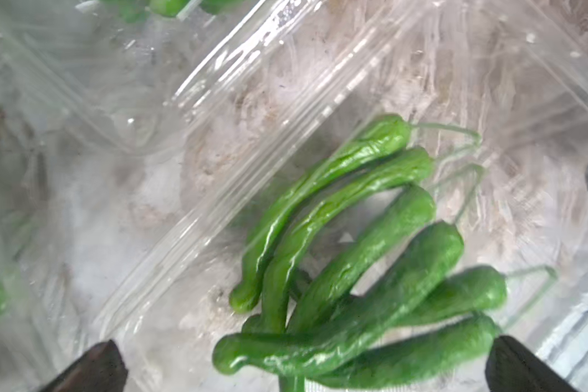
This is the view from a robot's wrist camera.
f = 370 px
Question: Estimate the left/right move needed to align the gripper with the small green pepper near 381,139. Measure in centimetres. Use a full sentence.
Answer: I need to move sideways to line up with the small green pepper near 381,139, and the move is 3.1 cm right.

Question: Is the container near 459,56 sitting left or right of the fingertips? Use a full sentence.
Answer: Relative to the gripper, the container near 459,56 is on the right.

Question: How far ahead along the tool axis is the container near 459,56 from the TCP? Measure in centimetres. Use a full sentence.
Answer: The approach-axis offset between the TCP and the container near 459,56 is 13.0 cm.

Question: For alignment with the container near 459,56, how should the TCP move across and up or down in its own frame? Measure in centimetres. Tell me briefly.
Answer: The gripper should go 7.9 cm right and 3.9 cm up.

